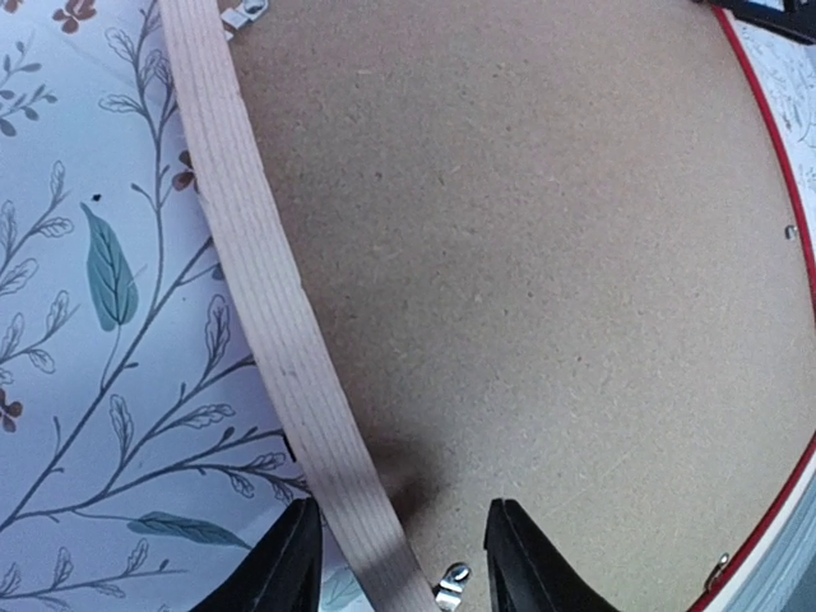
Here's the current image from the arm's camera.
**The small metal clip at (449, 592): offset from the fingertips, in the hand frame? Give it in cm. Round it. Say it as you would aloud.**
One centimetre to the right; four centimetres down; zero centimetres back.

